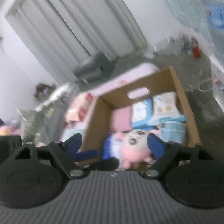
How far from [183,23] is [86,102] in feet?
4.846

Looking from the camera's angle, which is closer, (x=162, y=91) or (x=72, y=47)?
(x=162, y=91)

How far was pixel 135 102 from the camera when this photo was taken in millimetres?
470

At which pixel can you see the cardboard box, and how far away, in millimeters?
[189, 112], 224 millimeters

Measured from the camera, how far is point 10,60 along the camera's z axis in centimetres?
213.1

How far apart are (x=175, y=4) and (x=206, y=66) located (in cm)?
79.0

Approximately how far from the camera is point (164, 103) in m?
0.362

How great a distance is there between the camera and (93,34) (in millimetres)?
2079

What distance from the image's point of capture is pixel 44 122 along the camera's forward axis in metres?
0.707

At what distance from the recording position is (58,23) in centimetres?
194.1

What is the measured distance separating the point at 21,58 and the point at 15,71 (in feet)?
1.058

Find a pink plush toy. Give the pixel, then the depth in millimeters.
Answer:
(134, 143), 297 millimeters

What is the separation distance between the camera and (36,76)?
2592mm

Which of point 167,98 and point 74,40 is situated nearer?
point 167,98

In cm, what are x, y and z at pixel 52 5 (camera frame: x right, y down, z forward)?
(-118.5, -204.0, 165.1)

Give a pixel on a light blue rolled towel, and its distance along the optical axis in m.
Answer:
[172,131], 0.281 m

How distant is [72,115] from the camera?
2.172 feet

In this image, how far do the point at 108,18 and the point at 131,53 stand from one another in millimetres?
807

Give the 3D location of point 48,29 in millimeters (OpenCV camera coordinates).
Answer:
(-1333, -1689, 2033)

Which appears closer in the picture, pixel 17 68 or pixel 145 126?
pixel 145 126
